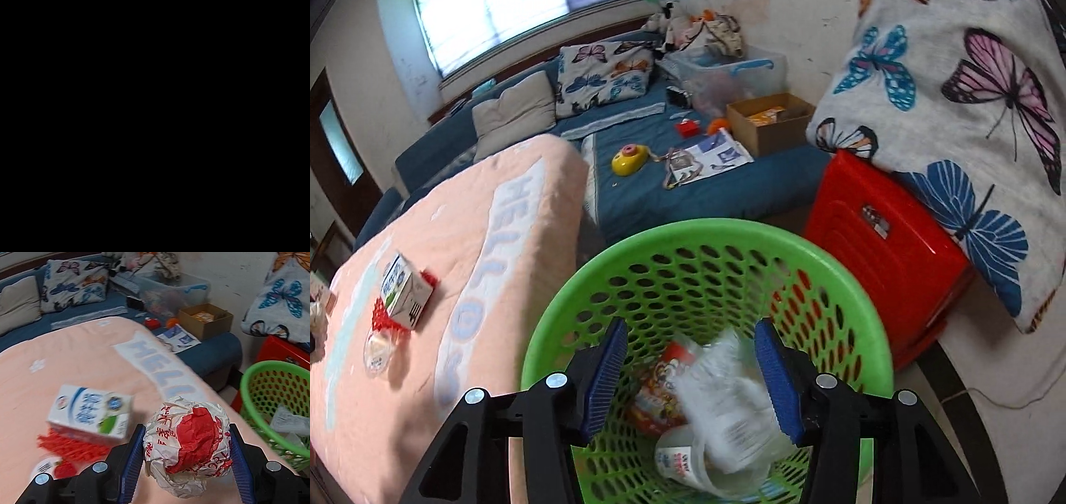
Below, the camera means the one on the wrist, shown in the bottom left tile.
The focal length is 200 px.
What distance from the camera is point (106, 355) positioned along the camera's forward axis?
426 mm

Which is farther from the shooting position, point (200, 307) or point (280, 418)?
point (200, 307)

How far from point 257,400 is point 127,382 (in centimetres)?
33.8

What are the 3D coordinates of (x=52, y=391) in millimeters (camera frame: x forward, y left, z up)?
(345, 193, -24)

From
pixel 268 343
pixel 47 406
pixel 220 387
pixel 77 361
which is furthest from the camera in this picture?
pixel 220 387

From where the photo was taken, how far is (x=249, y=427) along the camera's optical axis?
0.942 feet

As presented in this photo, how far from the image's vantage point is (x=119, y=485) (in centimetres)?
7.0

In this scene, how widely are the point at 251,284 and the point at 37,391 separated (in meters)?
1.062

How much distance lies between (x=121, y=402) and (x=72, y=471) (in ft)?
0.365

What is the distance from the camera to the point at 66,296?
1.459m

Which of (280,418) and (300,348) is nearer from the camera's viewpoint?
(280,418)

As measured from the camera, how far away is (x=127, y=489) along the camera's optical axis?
7.3cm

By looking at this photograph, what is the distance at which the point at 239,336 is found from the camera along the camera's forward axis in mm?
1111

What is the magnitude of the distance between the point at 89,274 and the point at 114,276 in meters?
0.238

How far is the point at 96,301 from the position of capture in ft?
5.030

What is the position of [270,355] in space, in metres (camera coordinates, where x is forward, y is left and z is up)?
(0.648, -0.417, 0.083)

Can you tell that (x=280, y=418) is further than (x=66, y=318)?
No

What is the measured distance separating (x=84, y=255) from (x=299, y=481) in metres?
2.366

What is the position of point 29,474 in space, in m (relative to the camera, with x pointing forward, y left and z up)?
(0.221, 0.182, -0.132)

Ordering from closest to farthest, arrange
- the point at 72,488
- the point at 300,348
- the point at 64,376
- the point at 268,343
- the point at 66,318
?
the point at 72,488 → the point at 64,376 → the point at 300,348 → the point at 268,343 → the point at 66,318

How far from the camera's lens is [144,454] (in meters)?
0.102

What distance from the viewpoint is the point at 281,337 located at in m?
0.613

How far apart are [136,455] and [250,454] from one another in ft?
0.177
